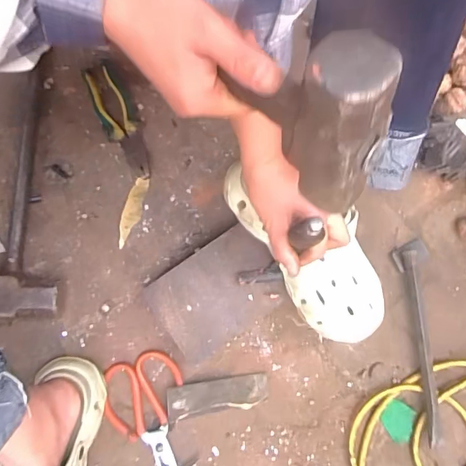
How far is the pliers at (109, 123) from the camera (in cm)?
64.4
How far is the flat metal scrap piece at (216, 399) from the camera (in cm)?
58.0
